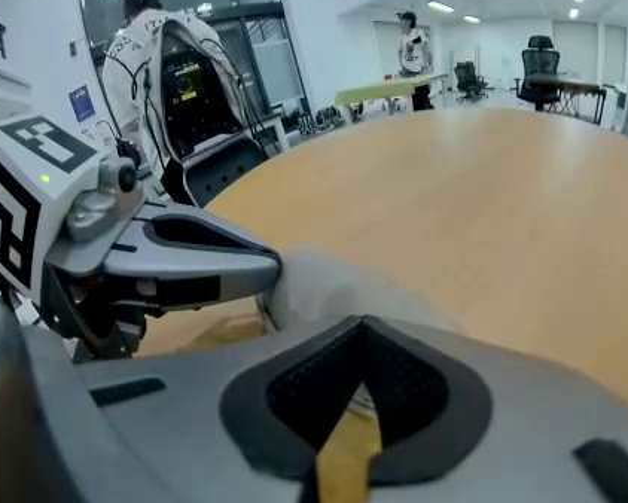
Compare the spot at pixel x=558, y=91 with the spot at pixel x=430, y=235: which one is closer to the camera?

The spot at pixel x=430, y=235 is nearer.

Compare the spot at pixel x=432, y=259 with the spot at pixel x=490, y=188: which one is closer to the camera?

The spot at pixel x=432, y=259 is nearer.

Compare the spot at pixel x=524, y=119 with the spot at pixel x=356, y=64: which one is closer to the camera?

The spot at pixel x=524, y=119 is nearer.

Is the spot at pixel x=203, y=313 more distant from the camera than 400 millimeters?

no

